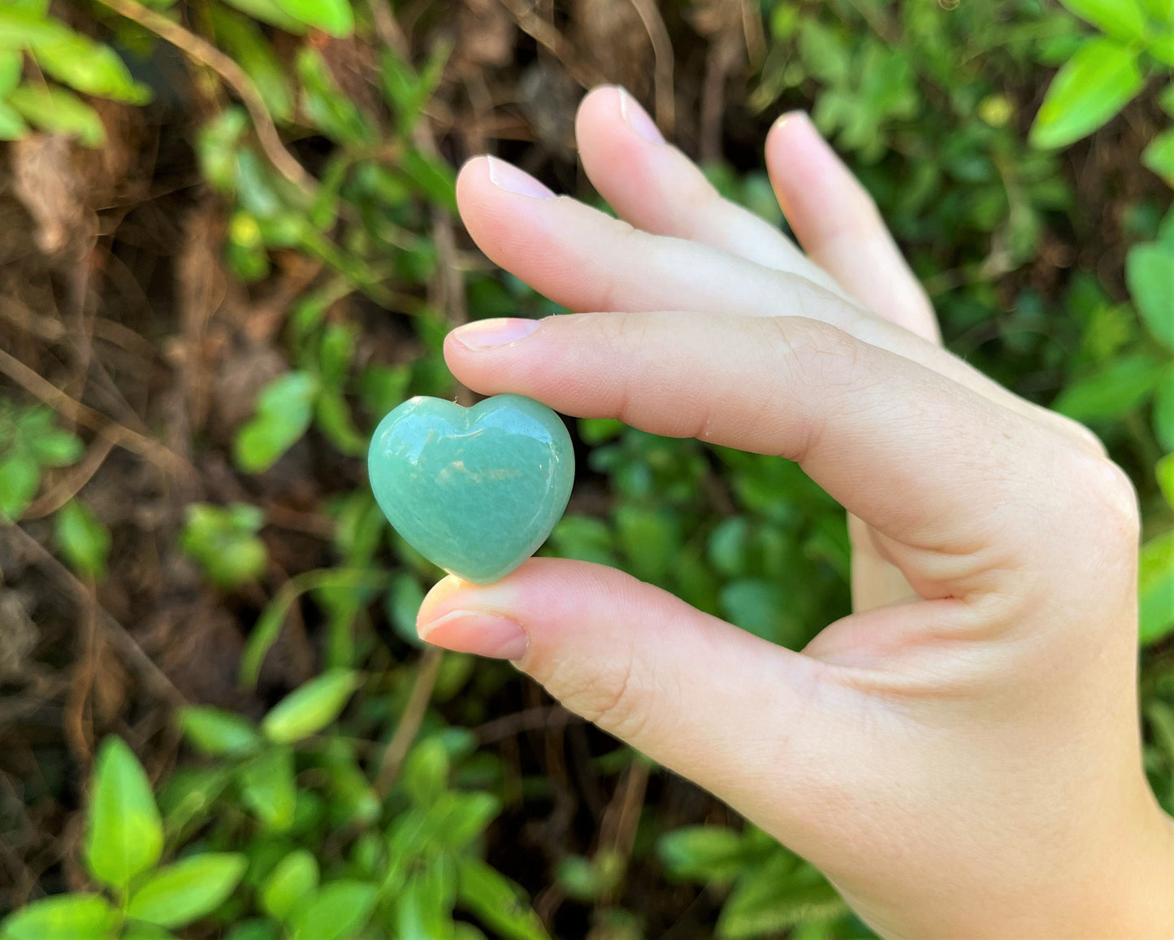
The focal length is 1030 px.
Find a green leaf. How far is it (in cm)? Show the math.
Pixel: (121, 818)
Endpoints: (119, 738), (123, 889)
Apparent span = √((123 - 119)² + (889 - 738)²) = 151 px
True span ≈ 2.7 cm
Distance from the camera = focal length · true span / apparent span = 1030 · 2.7 / 151 = 18.4 cm
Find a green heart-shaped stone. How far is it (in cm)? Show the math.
Pixel: (474, 480)
Endpoints: (368, 467), (569, 491)
Apparent span = √((569 - 368)² + (491 - 467)²) = 202 px
True span ≈ 3.2 cm
Distance from the camera = focal length · true span / apparent span = 1030 · 3.2 / 202 = 16.3 cm
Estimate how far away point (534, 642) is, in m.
0.160
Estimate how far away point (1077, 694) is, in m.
0.159
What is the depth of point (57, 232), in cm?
26.9
